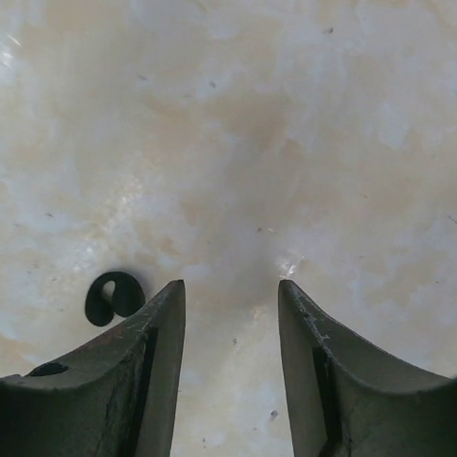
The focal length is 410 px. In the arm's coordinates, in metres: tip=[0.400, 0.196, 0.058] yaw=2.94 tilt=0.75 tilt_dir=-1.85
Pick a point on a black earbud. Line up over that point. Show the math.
Black earbud: pixel (114, 297)
Where the gripper would land: (227, 264)
Error right in the picture ≈ -0.050 m
Error up in the picture ≈ -0.013 m
Picture right, in the arm's axes = (cos(yaw), sin(yaw)) = (cos(2.94), sin(2.94)) = (-0.980, 0.200)
Picture up, in the arm's axes = (-sin(yaw), cos(yaw)) = (-0.200, -0.980)
Move = error right × picture right + error up × picture up = -0.050 × (-0.980, 0.200) + (-0.013) × (-0.200, -0.980) = (0.052, 0.003) m
Goal = tip + move = (0.400, 0.196) + (0.052, 0.003) = (0.452, 0.199) m
Distance to move = √(0.052² + 0.003²) = 0.052 m
Already lined up (within 0.02 m)? 0.052 ≥ 0.02, so no
